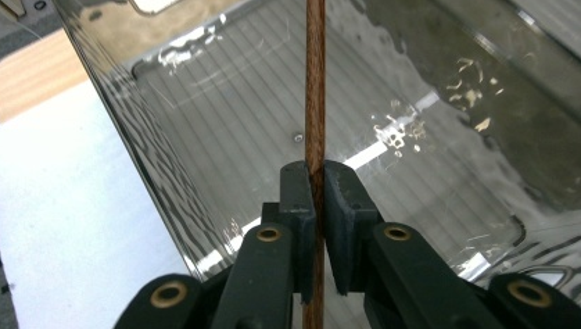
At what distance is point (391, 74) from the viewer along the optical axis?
201mm

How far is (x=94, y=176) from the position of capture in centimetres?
21.0

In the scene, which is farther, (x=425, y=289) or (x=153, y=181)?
(x=153, y=181)

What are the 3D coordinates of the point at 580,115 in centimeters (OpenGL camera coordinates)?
(11.2, 1.9, -11.6)

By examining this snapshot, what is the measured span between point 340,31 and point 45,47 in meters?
0.270

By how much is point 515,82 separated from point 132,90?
22.1cm

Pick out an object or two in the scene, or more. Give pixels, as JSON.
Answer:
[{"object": "wooden chopstick", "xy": [315, 82]}]

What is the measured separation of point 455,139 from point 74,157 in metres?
0.264

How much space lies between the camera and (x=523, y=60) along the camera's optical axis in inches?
5.50

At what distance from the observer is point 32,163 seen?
0.718 ft

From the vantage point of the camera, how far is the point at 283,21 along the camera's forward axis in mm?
240

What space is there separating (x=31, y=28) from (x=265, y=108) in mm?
1454

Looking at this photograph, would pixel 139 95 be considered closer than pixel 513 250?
No

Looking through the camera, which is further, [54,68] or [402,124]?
[54,68]

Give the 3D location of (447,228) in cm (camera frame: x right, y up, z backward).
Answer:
(9.2, -3.7, -17.6)

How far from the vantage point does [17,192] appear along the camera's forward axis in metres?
0.212

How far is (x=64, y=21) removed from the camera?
158mm

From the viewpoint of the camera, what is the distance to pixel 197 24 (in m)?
0.244
